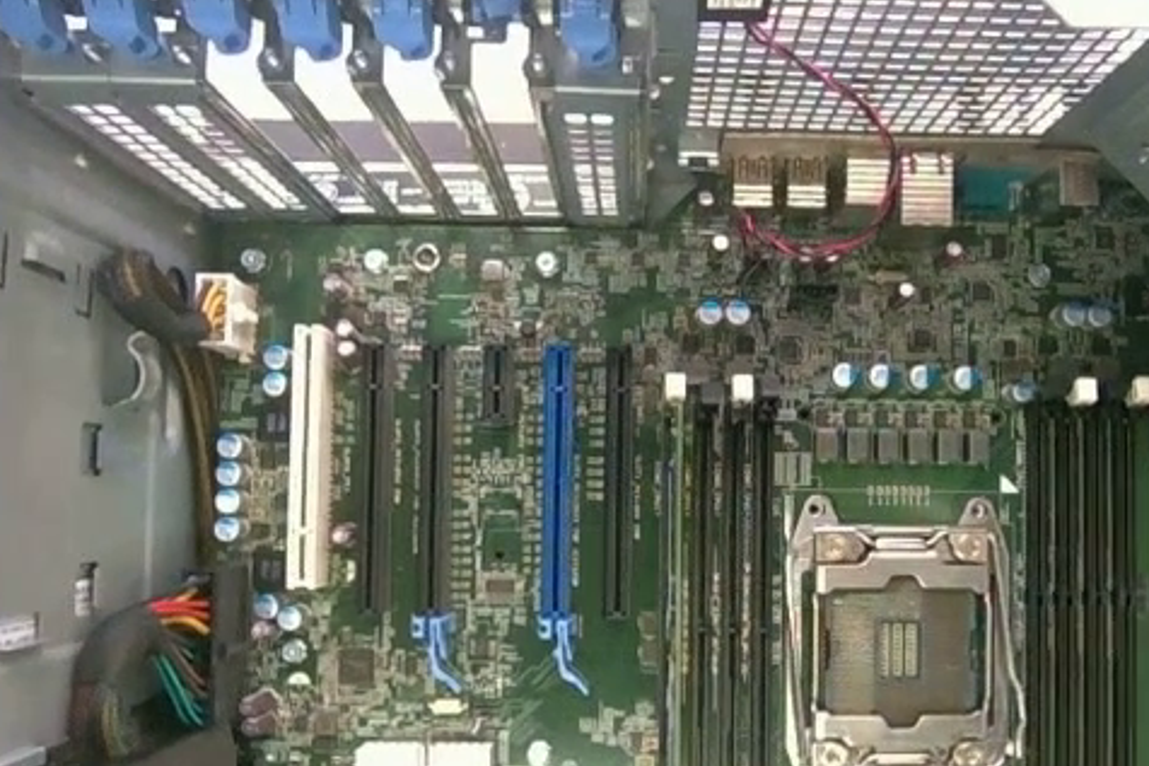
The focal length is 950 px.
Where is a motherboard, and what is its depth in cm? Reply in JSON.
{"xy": [607, 511], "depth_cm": 32.5}
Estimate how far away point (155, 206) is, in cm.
29.4
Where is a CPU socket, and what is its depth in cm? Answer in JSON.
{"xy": [903, 675], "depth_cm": 32.4}
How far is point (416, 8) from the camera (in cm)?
20.8
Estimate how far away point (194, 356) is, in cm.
31.1
